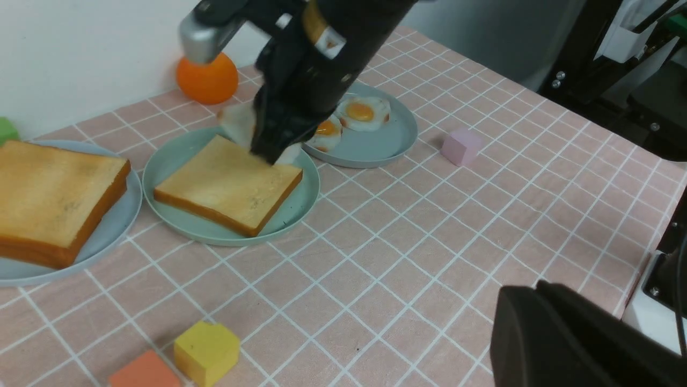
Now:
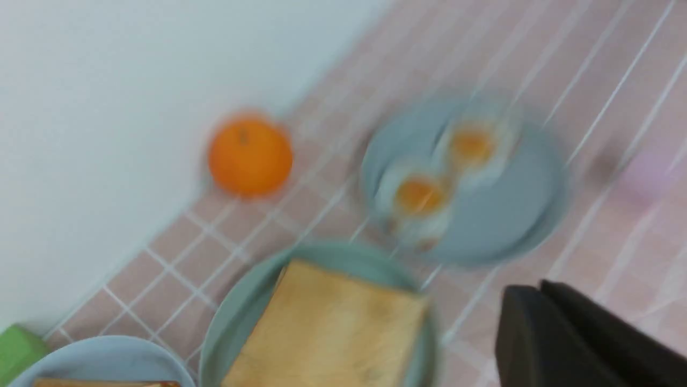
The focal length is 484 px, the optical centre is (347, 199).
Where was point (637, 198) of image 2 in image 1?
[455, 160]
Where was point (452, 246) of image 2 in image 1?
[334, 157]
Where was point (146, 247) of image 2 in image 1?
[112, 111]
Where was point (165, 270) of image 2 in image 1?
[125, 125]
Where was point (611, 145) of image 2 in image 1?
[447, 132]
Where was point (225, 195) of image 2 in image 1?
[180, 96]
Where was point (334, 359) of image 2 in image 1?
[243, 174]
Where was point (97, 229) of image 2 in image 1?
[84, 81]
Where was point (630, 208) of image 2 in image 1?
[450, 164]
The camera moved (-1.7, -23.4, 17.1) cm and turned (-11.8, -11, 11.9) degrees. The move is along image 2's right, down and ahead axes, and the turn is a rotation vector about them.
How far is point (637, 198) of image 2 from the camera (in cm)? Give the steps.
In image 1: (455, 160)
Lens distortion: small
With the camera's turn undone = (455, 160) rotated by (11.8, 11, -11.9) degrees = (542, 16)
Parallax in y = 16 − 198 = -182 px
Pixels from centre = 16 − 199 = -183 px
Depth = (focal length × move down − pixels from centre × move ahead) ÷ parallax = (484 × (-23.4) − (-183) × 17.1) ÷ (-182) = (-11325.6 − (-3129.3)) ÷ (-182) = -8196.3 ÷ (-182) = 45.0 cm
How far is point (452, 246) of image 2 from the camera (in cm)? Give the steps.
In image 1: (334, 157)
Lens distortion: small
With the camera's turn undone = (334, 157) rotated by (11.8, 11, -11.9) degrees = (409, 46)
Parallax in y = 46 − 246 = -200 px
Pixels from centre = 46 − 199 = -153 px
Depth = (focal length × move down − pixels from centre × move ahead) ÷ parallax = (484 × (-23.4) − (-153) × 17.1) ÷ (-200) = (-11325.6 − (-2616.3)) ÷ (-200) = -8709.3 ÷ (-200) = 43.5 cm
